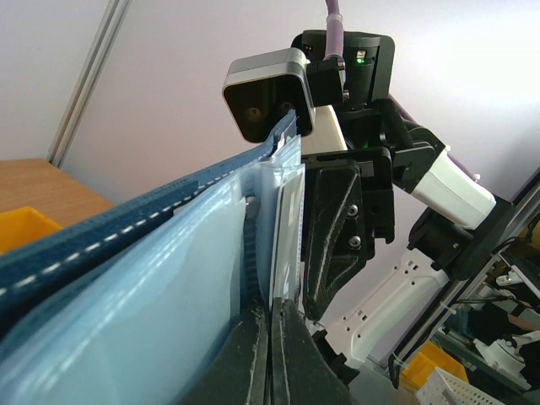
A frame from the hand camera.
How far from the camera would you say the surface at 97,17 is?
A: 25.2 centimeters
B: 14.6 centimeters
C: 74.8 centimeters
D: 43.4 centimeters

C

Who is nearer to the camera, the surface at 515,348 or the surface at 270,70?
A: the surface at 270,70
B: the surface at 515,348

A

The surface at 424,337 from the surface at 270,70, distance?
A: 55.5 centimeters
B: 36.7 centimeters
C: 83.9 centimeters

C

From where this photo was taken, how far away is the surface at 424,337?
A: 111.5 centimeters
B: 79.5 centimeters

B

